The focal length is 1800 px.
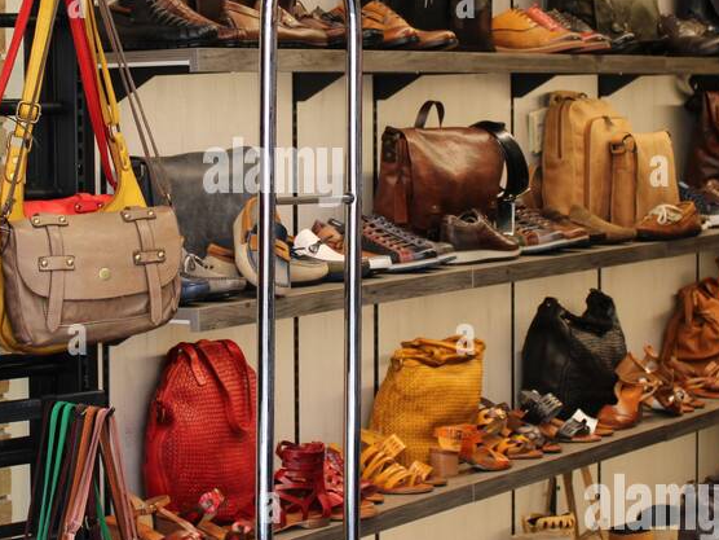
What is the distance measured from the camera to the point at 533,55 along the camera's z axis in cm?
454

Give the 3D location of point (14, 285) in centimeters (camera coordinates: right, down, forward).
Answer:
(-56, 3, 292)

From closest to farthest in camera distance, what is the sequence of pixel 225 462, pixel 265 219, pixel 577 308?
pixel 265 219
pixel 225 462
pixel 577 308

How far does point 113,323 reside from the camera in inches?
120

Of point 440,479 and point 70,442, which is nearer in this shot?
point 70,442

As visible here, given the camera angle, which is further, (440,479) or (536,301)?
(536,301)

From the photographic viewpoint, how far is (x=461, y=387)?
4.51 meters

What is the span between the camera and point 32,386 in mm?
3273

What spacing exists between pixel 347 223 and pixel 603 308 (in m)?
2.14

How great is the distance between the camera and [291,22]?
3785mm

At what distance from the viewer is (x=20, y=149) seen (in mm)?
2954

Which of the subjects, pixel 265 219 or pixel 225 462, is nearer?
pixel 265 219

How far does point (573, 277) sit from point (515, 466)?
1.04 meters

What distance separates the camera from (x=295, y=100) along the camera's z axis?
14.1 ft

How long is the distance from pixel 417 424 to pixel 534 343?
71 cm

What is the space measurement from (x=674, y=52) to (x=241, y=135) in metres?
1.64

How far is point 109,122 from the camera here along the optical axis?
10.3 feet

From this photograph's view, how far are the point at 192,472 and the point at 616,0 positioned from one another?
2.07 m

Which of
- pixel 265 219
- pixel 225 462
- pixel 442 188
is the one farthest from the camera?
pixel 442 188

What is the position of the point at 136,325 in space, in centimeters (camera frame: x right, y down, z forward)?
(-38, 10, 310)

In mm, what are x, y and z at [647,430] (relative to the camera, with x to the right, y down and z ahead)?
(779, 434, 4948)

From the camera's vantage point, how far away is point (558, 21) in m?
4.81

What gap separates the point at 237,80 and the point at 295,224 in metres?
0.53
